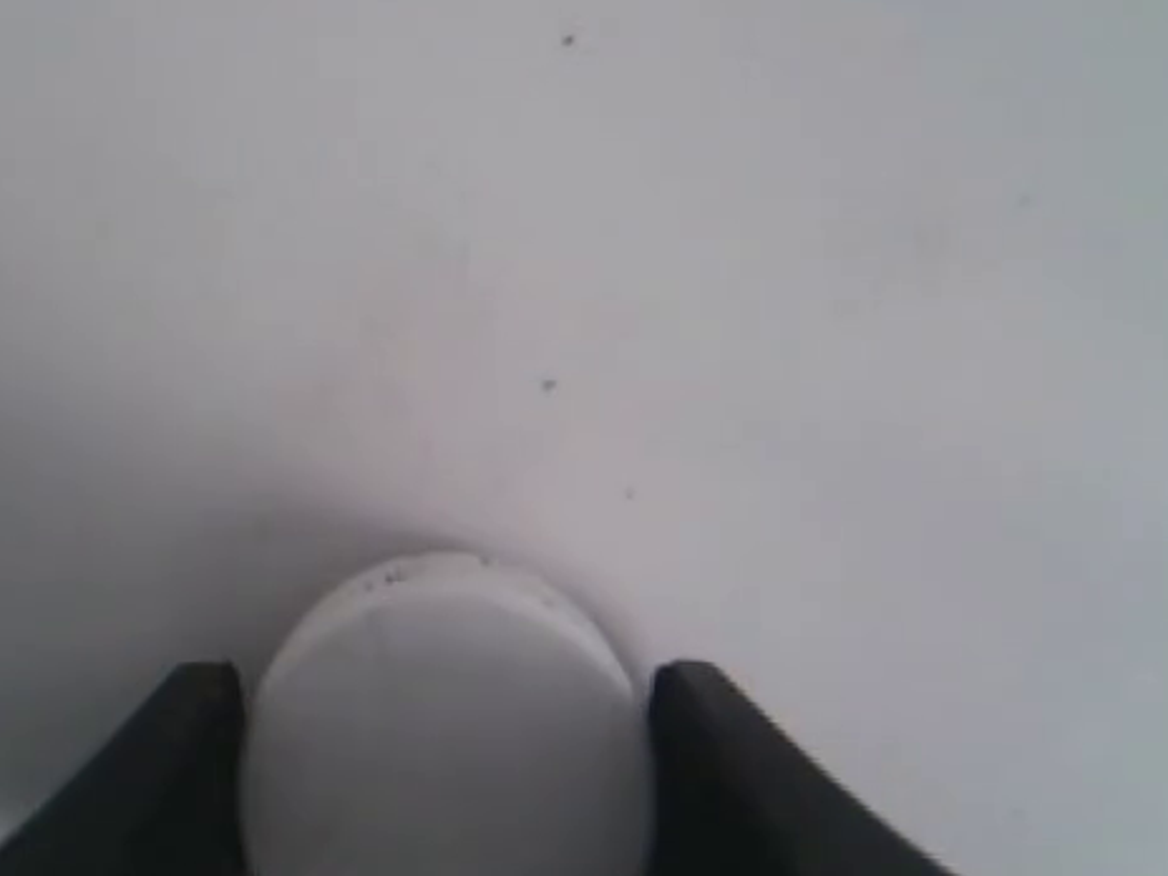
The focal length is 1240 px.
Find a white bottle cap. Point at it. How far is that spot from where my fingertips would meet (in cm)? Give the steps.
Where the fingertips would meet: at (450, 760), depth ≈ 12.0 cm
White bottle cap: at (446, 776), depth ≈ 10.0 cm
Forward = object depth - fingertip depth = 10.0 - 12.0 = -2.0 cm
Right of the fingertips ≈ -0.1 cm
Down from the fingertips ≈ -0.4 cm
Distance = √(forward² + right² + down²) = √((-2.0)² + (-0.1)² + (-0.4)²) = 2.0 cm
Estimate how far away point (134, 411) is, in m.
0.122
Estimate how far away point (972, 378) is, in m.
0.123
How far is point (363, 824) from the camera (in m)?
0.087
